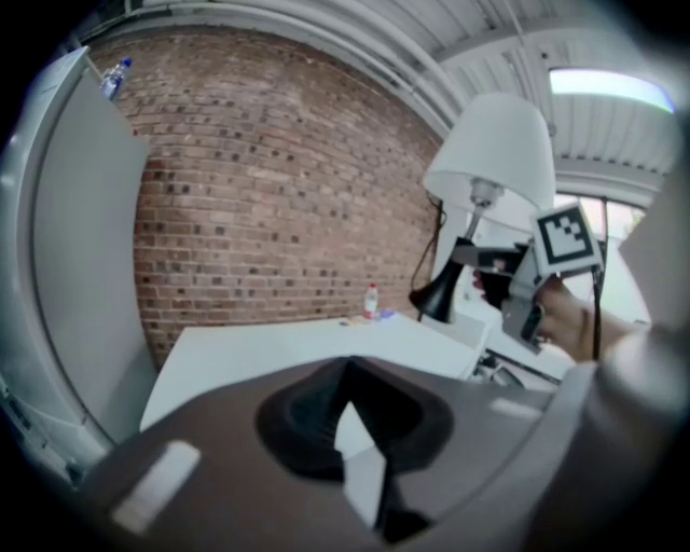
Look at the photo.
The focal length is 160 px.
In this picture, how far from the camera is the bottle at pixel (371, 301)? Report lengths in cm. 81 cm.
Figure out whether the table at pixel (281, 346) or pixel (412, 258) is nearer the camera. The table at pixel (281, 346).
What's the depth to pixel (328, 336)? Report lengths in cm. 67 cm.
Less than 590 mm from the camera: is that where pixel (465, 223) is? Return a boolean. False
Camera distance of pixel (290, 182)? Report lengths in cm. 72 cm.
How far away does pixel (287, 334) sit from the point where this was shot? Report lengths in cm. 63 cm.
